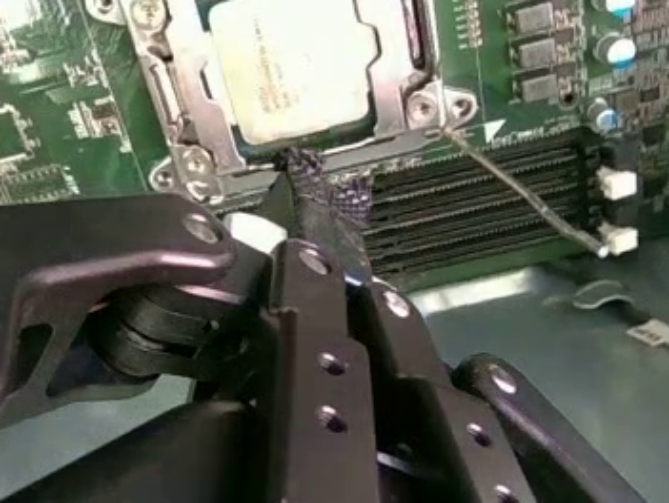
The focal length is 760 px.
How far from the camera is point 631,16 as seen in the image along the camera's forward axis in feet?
0.740

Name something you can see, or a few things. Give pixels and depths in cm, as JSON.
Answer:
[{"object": "cpu", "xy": [288, 67], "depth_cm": 21.4}, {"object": "thin lever", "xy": [513, 181], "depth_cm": 24.3}, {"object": "cover", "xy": [161, 56], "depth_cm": 21.1}]

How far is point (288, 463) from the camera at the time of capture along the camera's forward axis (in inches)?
2.85

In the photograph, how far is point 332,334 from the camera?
101mm

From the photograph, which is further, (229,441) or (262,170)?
(262,170)

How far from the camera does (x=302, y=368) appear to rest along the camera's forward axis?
8.9cm

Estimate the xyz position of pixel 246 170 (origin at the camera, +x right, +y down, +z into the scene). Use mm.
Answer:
(-27, -25, 231)

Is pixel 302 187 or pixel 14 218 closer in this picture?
pixel 14 218

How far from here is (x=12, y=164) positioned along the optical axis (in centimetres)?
22.8

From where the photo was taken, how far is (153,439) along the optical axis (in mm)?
77

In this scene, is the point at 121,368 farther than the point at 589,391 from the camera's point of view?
No

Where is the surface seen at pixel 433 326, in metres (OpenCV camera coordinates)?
(0.033, 0.025, 0.258)

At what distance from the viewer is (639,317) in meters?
0.239

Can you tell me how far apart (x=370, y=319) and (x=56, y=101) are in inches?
5.69

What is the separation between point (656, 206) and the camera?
0.851 ft

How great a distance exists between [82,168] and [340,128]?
0.081 m

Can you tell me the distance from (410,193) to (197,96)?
74 millimetres

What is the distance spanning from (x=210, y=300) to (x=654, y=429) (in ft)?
0.473
